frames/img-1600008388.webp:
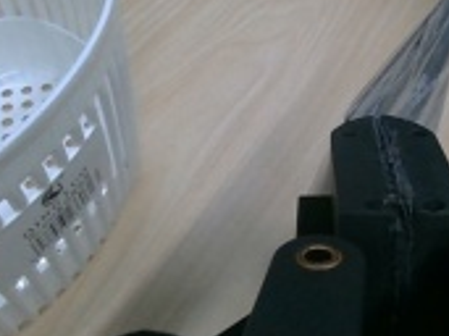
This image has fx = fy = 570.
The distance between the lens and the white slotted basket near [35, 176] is 16.5 cm.
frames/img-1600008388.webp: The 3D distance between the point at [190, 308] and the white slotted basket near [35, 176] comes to 9.1 cm.
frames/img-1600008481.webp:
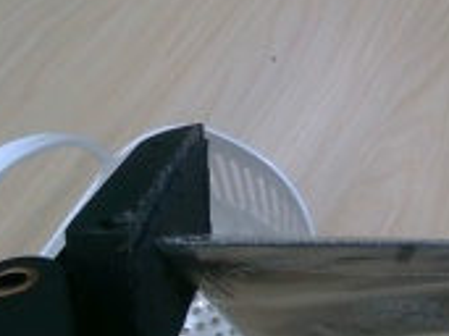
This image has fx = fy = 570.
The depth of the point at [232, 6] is 43.4 cm.
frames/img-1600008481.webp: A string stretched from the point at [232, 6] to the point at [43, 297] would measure 39.1 cm.
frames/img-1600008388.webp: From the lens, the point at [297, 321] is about 6.2 cm away.
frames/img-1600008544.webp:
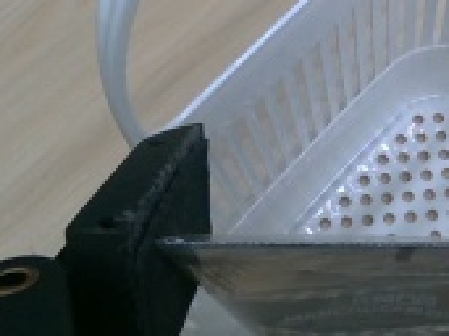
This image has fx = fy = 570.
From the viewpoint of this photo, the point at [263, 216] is 21.2 cm away.
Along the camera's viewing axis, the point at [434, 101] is 23.2 cm out.
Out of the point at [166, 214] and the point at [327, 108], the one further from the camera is the point at [327, 108].
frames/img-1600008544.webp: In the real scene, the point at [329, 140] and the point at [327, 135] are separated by 0.4 cm, point to point.
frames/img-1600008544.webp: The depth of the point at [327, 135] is 21.1 cm.
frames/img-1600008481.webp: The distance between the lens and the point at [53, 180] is 38.9 cm.
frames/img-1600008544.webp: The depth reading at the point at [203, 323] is 20.9 cm.
